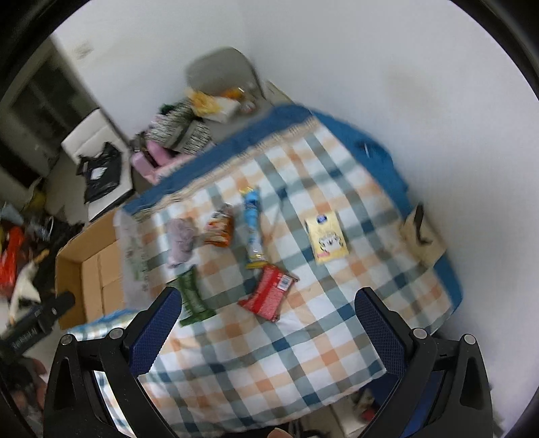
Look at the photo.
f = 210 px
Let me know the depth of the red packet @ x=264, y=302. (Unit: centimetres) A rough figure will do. approximately 37 cm
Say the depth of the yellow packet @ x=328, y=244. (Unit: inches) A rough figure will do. approximately 15 in
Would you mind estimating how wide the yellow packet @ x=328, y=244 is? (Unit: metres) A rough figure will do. approximately 0.07 m
